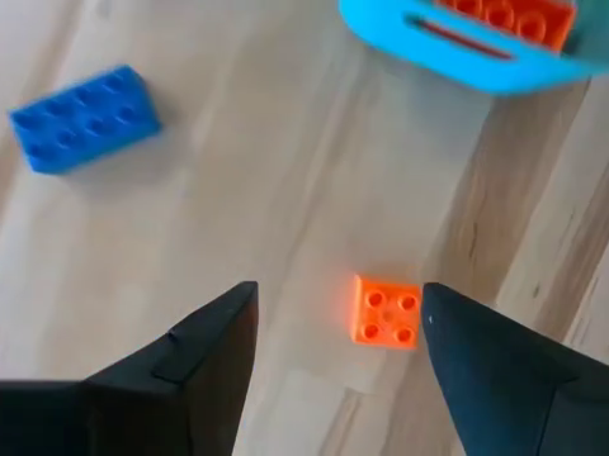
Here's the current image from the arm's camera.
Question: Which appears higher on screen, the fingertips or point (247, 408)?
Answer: the fingertips

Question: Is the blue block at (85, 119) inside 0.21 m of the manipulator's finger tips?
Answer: yes

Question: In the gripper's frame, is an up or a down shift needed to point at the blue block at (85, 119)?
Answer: up

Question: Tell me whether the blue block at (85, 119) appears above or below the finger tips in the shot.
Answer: above

